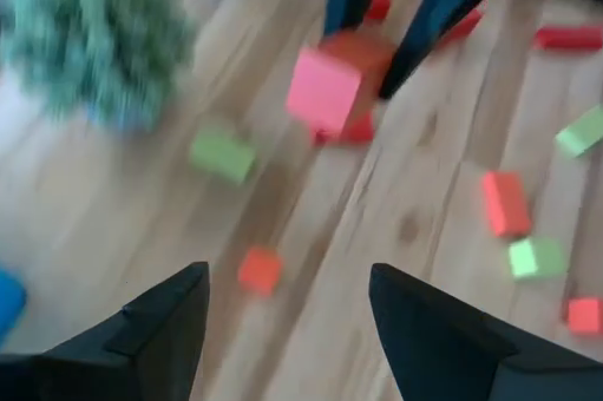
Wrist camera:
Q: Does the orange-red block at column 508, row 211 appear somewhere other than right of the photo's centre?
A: No.
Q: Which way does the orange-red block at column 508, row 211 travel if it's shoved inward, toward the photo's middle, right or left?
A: Left.
